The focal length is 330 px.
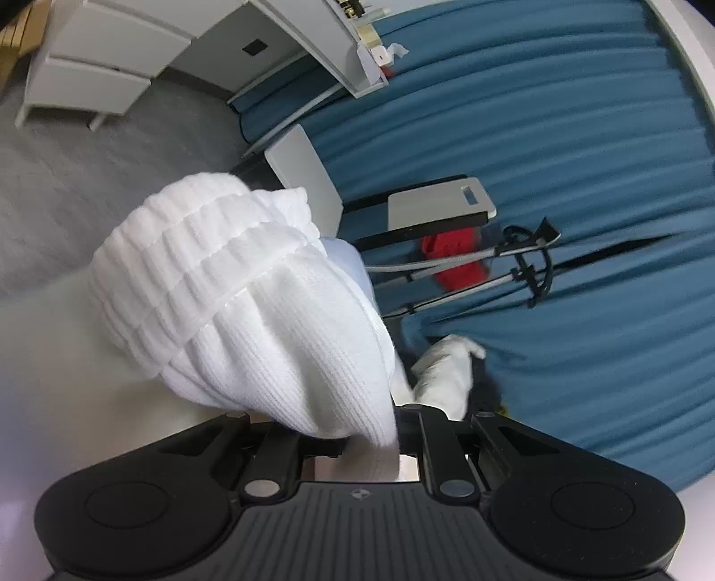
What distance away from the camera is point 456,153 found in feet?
4.31

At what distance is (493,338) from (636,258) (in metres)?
0.84

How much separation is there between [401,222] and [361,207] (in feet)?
1.05

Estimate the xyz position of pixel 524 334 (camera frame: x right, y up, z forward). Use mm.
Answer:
(745, -89, 1429)

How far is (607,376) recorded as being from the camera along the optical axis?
53.38 inches

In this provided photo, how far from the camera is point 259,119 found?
4.788 ft

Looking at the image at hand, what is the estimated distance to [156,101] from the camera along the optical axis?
100.6 centimetres

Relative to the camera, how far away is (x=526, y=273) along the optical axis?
43.36 inches

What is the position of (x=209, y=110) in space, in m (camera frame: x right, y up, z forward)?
(-0.773, 1.034, 1.342)

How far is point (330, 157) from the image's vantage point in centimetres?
145.8

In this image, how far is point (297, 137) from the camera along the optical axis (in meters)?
1.12

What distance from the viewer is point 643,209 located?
111.3 centimetres

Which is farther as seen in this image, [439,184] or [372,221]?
[372,221]

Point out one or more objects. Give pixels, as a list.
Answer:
- white knit garment [250,313]

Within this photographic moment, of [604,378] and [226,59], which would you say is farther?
[604,378]

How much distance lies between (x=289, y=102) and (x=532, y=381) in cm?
181.0

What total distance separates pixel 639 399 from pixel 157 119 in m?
2.67

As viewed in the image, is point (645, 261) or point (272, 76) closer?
point (645, 261)
